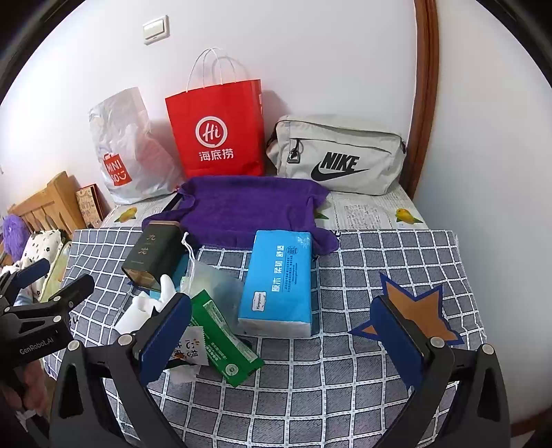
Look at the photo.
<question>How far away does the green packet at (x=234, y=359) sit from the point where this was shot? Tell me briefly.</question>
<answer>Depth: 232 mm.</answer>
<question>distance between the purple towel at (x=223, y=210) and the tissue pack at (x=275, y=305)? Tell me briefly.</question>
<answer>Around 295 mm.</answer>
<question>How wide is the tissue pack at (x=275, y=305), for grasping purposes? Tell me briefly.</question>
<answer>85 mm wide.</answer>
